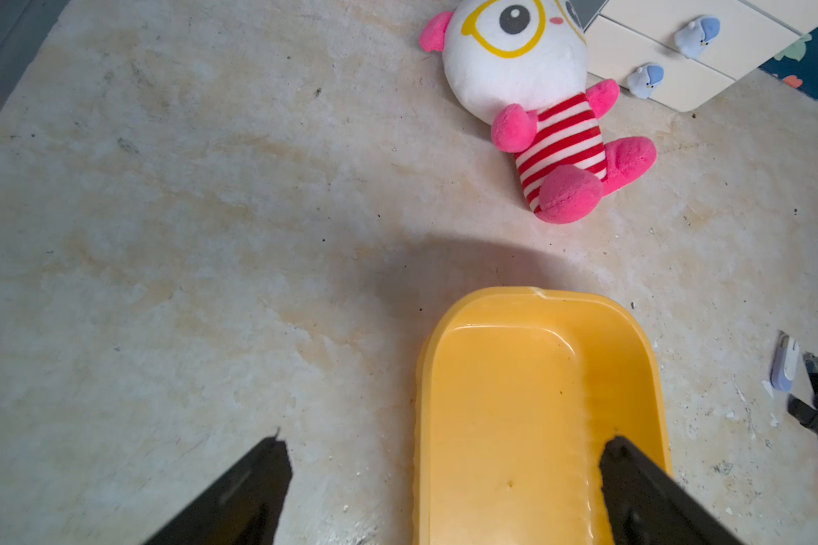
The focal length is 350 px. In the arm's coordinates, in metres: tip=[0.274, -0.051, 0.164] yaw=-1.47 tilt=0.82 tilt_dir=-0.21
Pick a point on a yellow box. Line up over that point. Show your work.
Yellow box: at (534, 375)
Spot straight below the gripper: (382, 404)
Offset right in the picture ~ 0.114 m
Offset up in the picture ~ 0.018 m
Picture right, in the arm's axes = (cos(yaw), sin(yaw)) = (cos(-1.47), sin(-1.47)) = (0.101, -0.995)
Picture up, in the arm's axes = (-sin(yaw), cos(yaw)) = (0.995, 0.101)
Move = offset right * picture right + offset up * picture up = 0.114 * (0.101, -0.995) + 0.018 * (0.995, 0.101) = (0.029, -0.112) m
Target = tip + move = (0.274, -0.051) + (0.029, -0.112) = (0.303, -0.163) m
Distance to move = sqrt(0.029**2 + (-0.112)**2) = 0.116 m
Lined up before the move (within 0.02 m)? 0.116 >= 0.02, so no
